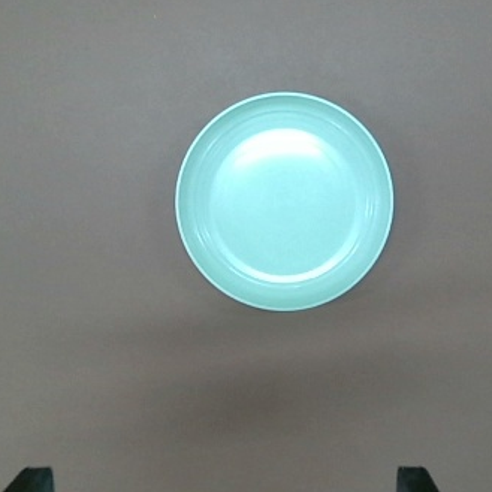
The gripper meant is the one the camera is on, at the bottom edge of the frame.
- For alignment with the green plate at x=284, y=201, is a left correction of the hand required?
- nope
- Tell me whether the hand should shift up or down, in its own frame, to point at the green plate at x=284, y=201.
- up
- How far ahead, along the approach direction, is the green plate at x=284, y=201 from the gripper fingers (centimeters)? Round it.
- 39 centimeters
